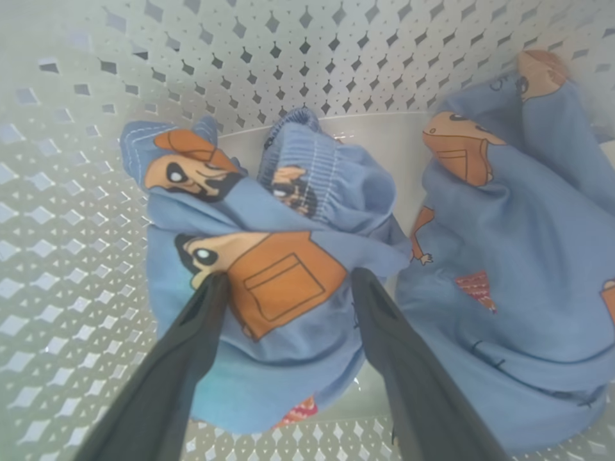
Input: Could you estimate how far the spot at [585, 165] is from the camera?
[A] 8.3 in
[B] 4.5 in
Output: [B]
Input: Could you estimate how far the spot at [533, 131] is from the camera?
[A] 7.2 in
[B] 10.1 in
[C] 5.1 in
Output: [C]
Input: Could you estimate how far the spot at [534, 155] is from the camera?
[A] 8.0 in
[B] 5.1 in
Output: [B]
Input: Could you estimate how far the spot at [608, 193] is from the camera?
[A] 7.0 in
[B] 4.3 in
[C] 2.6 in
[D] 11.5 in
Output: [B]
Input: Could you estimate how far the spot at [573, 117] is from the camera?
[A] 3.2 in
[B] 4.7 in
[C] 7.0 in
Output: [B]
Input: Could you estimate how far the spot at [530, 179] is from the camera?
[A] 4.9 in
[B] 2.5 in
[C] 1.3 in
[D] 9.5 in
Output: [A]
